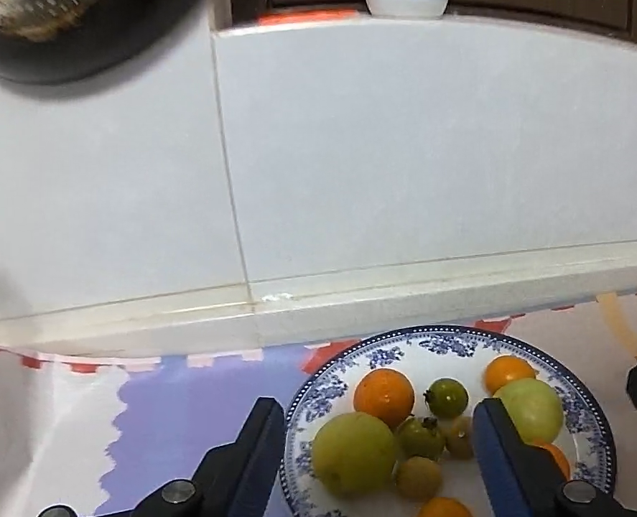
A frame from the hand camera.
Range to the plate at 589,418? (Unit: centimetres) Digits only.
24.2

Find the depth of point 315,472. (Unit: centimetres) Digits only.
22.7

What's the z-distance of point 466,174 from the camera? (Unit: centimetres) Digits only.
30.9

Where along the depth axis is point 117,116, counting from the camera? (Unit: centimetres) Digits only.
26.5

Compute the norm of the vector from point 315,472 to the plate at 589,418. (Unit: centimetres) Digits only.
18.5

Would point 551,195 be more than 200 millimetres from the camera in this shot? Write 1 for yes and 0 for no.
1

